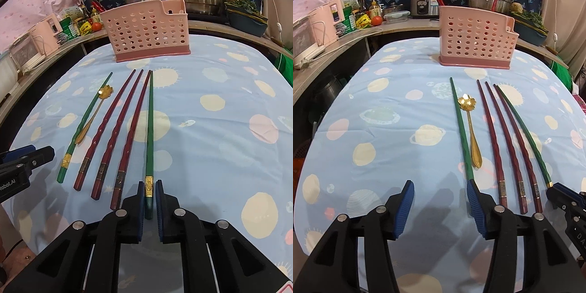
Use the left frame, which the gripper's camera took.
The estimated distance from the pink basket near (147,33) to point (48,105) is 11.1 inches.
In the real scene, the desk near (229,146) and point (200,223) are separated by 3.9 inches, point to point.
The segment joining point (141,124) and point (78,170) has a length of 3.8 inches.
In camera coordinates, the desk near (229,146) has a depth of 5.1 inches.
